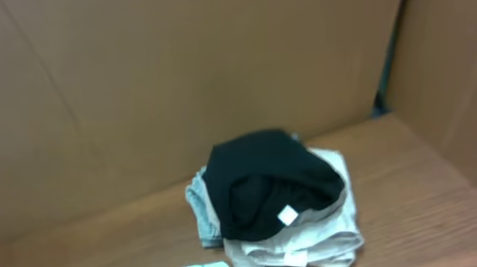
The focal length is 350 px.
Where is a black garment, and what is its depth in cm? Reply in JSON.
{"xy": [263, 176], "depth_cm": 60.5}
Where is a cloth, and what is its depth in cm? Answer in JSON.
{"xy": [320, 241], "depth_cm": 59.4}
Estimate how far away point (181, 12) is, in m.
0.55
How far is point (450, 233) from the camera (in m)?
0.61
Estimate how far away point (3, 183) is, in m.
0.72
